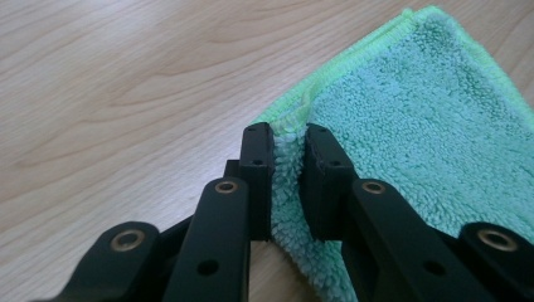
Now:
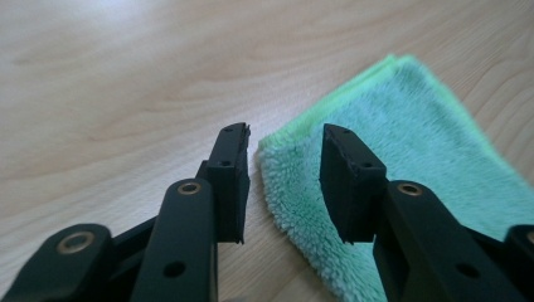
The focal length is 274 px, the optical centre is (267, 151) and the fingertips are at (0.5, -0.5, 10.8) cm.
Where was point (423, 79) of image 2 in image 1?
[451, 37]
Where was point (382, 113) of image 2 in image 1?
[394, 82]
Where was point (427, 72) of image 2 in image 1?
[456, 28]
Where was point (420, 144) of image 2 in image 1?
[443, 118]
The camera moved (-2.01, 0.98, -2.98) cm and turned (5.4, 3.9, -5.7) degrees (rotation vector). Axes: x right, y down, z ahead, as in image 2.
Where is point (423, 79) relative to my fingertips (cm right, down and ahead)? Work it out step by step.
Match in image 1: (451, 37)
Lens distortion: small
Corrected for the turn = (451, 37) rotated by (-5.4, -3.9, 5.7) degrees = (428, 87)
Parallax in y = 87 - 79 = 8 px, too small to triangulate
Estimated depth: about 16.9 cm
Right of the camera = (x - centre x) * depth / focal length = (423 - 267) * 16.9 / 274 = 9.6 cm
Down from the camera = (y - centre y) * depth / focal length = (79 - 151) * 16.9 / 274 = -4.4 cm
From the fingertips = (right, down, depth) - fingertips = (9.6, -4.4, 16.9) - (0.5, -0.5, 10.8) = (9.1, -3.9, 6.1) cm
Would the fingertips close on that exact spot? no
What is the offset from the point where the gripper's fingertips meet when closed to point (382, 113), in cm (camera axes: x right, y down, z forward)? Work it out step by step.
Match in image 1: (394, 82)
Lens distortion: small
Corrected for the turn = (394, 82) rotated by (-5.4, -3.9, 5.7) degrees = (375, 122)
Parallax in y = 122 - 113 = 9 px, too small to triangulate
Estimated depth: about 15.7 cm
Right of the camera = (x - centre x) * depth / focal length = (382 - 267) * 15.7 / 274 = 6.6 cm
Down from the camera = (y - centre y) * depth / focal length = (113 - 151) * 15.7 / 274 = -2.2 cm
From the fingertips = (right, down, depth) - fingertips = (6.6, -2.2, 15.7) - (0.5, -0.5, 10.8) = (6.1, -1.7, 4.9) cm
Would the fingertips close on that exact spot? no
